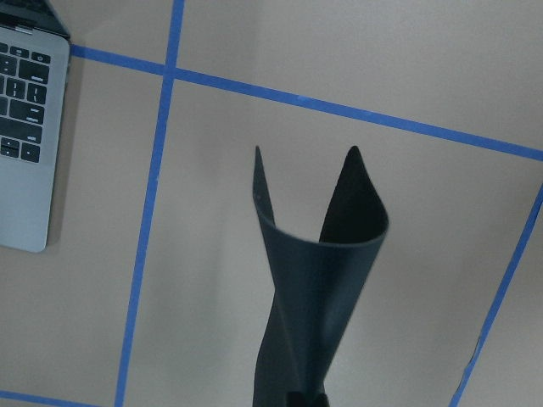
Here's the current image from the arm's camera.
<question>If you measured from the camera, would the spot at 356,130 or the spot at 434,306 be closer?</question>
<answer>Pretty sure it's the spot at 356,130.</answer>
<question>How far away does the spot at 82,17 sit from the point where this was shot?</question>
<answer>The spot at 82,17 sits about 338 mm away.</answer>
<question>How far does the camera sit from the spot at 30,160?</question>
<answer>Its depth is about 366 mm.</answer>
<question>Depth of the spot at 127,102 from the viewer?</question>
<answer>The camera is 359 mm from the spot at 127,102.</answer>
